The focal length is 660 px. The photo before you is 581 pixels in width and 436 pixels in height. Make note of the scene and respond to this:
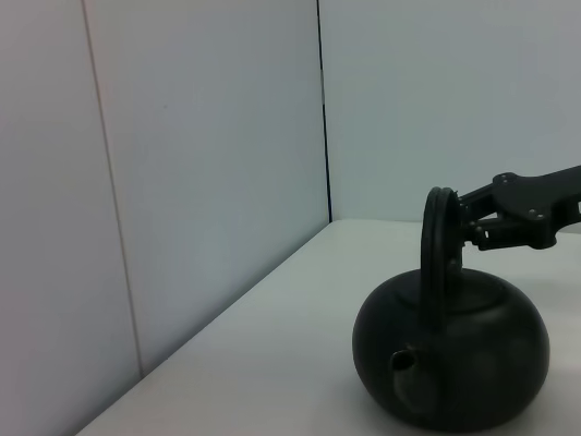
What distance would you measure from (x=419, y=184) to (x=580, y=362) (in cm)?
35.9

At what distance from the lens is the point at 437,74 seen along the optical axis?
2.549 ft

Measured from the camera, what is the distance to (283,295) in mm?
684

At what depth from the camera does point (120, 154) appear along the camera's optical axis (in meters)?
0.511

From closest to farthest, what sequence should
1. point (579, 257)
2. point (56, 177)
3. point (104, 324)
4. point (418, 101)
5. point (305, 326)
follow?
point (56, 177) → point (104, 324) → point (305, 326) → point (579, 257) → point (418, 101)

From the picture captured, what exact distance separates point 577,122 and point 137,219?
495 mm

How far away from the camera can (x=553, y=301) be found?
0.622 metres

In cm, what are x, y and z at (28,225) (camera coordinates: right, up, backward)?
(-17.1, -0.5, -43.9)

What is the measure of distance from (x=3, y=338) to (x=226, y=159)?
0.921ft

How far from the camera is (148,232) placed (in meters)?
0.550

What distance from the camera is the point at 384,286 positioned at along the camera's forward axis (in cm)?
48.5

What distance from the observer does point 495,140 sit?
0.779 m

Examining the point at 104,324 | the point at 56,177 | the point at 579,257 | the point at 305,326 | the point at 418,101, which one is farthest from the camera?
the point at 418,101

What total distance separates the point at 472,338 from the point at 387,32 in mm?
468

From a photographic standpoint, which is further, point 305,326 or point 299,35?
point 299,35

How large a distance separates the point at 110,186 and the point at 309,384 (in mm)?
216

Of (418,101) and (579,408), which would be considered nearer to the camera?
(579,408)

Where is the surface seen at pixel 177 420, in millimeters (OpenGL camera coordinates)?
(-83, -148, -494)

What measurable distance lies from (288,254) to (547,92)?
346mm

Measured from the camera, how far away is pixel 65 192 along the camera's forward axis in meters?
0.465

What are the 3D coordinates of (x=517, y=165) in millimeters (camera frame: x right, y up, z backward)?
(267, 62, -780)

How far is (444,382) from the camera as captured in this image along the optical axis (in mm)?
415

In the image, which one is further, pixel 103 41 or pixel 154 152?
pixel 154 152
